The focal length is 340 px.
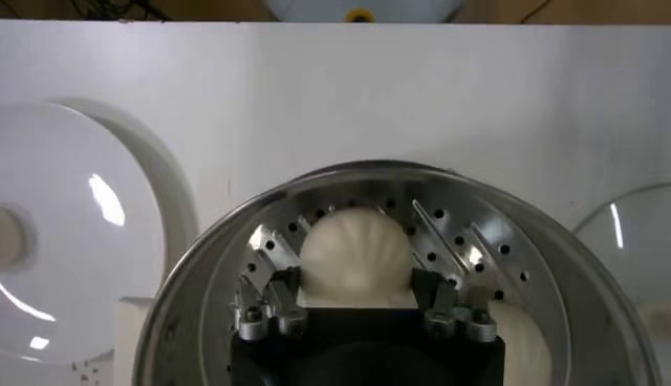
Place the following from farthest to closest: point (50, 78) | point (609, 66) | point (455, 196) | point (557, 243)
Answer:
point (50, 78)
point (609, 66)
point (455, 196)
point (557, 243)

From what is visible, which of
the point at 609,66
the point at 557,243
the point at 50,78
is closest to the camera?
the point at 557,243

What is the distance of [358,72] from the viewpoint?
15.22 inches

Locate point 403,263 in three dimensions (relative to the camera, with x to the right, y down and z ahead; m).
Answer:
(0.043, 0.046, 0.229)

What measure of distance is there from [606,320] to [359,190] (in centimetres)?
16.5

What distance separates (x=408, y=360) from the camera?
12.9 centimetres

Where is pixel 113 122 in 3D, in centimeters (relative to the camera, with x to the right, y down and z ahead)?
(-27.3, -8.7, 41.2)

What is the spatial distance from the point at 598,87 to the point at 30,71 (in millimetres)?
656

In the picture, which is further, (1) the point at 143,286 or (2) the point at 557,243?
(1) the point at 143,286

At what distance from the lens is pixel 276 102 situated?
1.298ft

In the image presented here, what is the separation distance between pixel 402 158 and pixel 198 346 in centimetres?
27.2

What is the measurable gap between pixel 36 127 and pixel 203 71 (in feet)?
0.691

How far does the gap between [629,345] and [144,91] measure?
48.9cm

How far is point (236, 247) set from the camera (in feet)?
0.851

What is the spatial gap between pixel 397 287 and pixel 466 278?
6.2 centimetres

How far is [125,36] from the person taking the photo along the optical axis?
1.308ft

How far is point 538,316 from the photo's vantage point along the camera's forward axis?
0.250 m

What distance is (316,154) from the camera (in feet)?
1.309

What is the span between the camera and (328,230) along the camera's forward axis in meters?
0.233

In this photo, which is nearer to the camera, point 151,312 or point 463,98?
point 151,312

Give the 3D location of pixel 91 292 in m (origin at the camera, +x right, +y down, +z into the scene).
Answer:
(-0.314, 0.123, 0.431)

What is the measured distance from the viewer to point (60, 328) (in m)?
0.440
